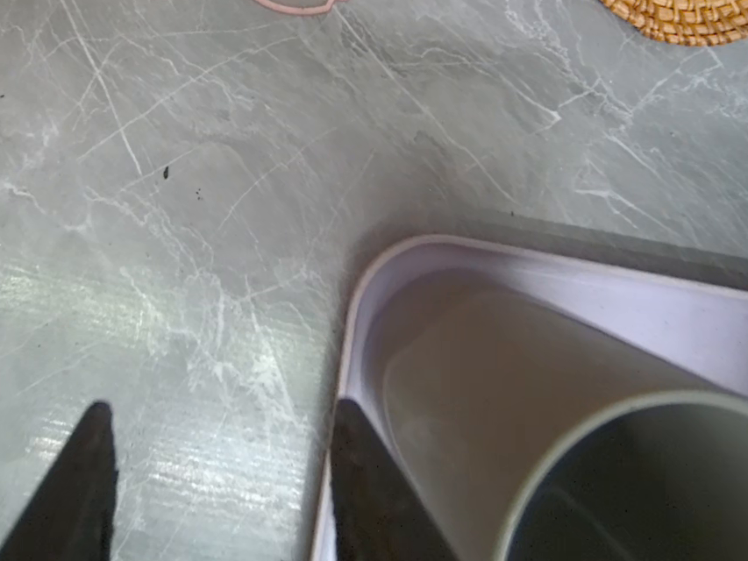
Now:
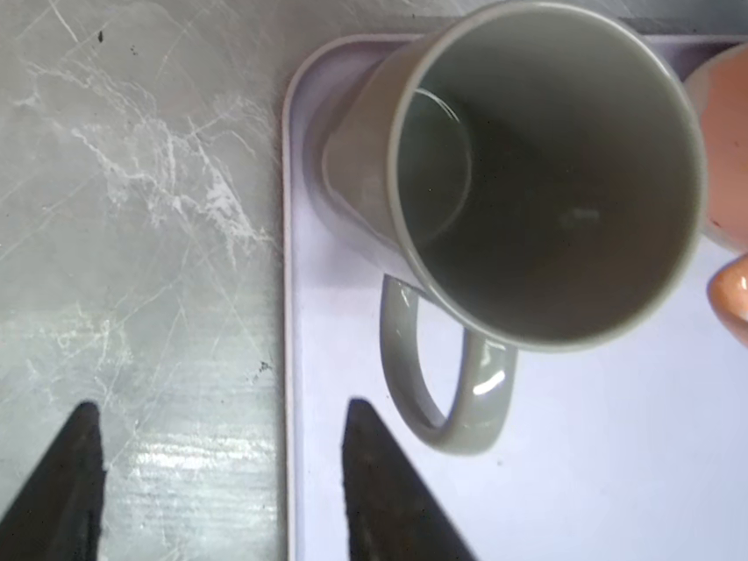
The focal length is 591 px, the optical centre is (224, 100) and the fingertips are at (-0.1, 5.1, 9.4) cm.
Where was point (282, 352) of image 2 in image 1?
[307, 558]
